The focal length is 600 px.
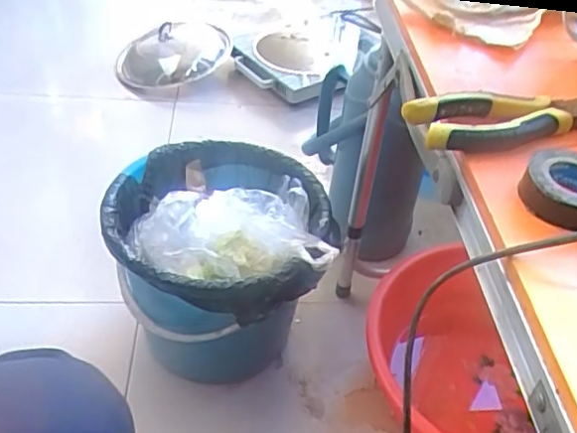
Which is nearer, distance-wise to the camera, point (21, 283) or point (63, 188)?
point (21, 283)

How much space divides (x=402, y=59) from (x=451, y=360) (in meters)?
0.534

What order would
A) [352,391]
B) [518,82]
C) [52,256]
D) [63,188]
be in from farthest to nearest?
[63,188] > [52,256] > [352,391] > [518,82]

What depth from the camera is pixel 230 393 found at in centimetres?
84.1

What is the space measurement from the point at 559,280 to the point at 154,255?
0.554 meters

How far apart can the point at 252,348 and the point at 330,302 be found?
20.5cm

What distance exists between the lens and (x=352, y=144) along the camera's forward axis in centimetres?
87.3

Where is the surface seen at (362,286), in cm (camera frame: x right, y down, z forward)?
(11.8, 11.1, 94.3)

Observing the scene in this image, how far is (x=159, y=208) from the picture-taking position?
78.1cm

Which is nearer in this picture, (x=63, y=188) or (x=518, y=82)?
(x=518, y=82)

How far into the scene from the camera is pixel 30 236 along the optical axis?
3.682ft

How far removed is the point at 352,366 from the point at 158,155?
1.348 feet

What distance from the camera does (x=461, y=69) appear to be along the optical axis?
44.9 centimetres

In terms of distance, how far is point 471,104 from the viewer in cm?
37.7

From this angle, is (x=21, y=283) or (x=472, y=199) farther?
(x=21, y=283)

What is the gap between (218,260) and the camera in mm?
726

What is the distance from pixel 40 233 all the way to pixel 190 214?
501 mm

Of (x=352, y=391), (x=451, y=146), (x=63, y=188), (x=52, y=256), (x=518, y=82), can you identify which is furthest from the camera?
(x=63, y=188)

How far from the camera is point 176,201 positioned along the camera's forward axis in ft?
2.597

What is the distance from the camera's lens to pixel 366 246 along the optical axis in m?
1.025

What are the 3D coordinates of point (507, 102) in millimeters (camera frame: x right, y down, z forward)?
(145, -75, 387)

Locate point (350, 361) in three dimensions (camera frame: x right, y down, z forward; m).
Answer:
(0.089, 0.211, 0.859)

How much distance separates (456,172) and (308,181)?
1.391ft
